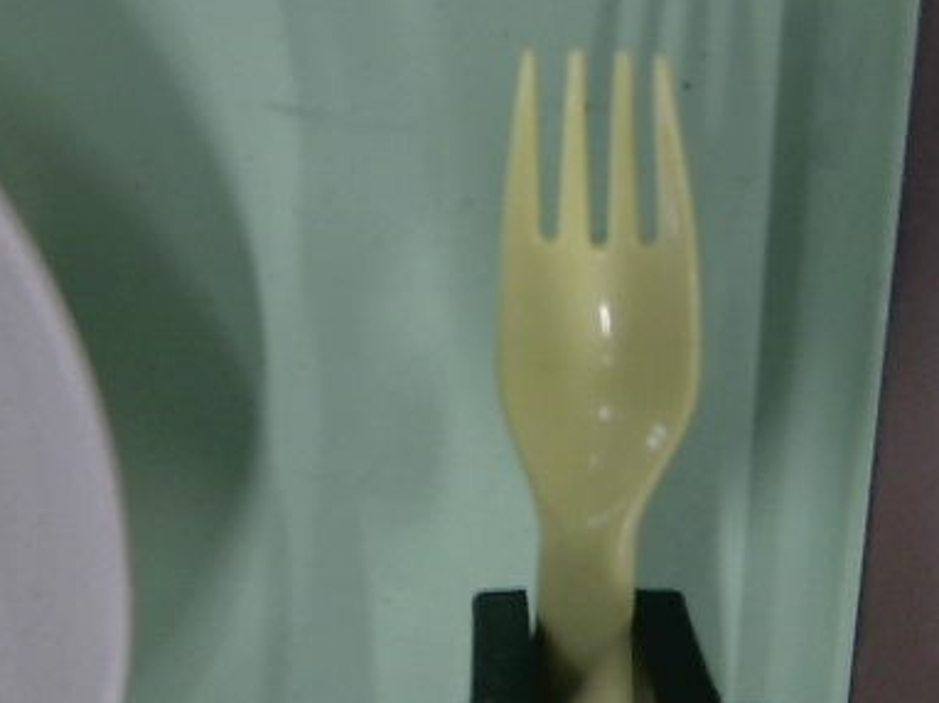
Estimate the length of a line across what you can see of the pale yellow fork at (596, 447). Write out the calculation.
Physical size ≈ 2.1 cm
Endpoints: (517, 447), (677, 447)
Size in pixels = 677 − 517 = 160 px
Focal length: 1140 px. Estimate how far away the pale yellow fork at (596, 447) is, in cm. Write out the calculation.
Depth = focal length × physical size ÷ size in pixels = 1140 × 2.1 ÷ 160 = 15.0 cm
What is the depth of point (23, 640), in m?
0.179
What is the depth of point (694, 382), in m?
0.151
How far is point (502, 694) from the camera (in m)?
0.129
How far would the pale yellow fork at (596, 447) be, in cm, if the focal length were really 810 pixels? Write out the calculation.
Depth = focal length × physical size ÷ size in pixels = 810 × 2.1 ÷ 160 = 10.6 cm
